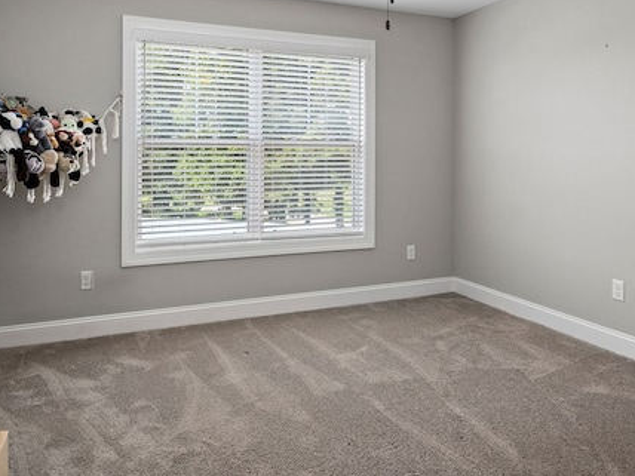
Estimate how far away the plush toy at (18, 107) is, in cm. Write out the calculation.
Edges: (3, 97), (34, 114)
Actual span ≈ 21.8 cm
Span in the image = √((34 - 3)² + (114 - 97)²) = 35 px
Focal length ≈ 540 px
Distance = focal length × actual span / span in the image = 540 × 21.8 / 35 = 336.3 cm
